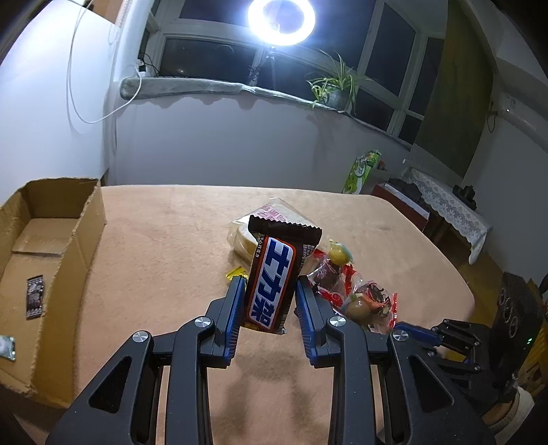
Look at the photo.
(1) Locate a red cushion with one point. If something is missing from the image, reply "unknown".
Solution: unknown
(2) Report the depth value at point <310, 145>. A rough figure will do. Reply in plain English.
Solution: Around 86 cm.
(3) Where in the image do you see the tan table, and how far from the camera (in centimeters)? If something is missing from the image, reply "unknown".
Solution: <164, 267>, 21 cm
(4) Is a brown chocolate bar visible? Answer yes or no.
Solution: Yes.
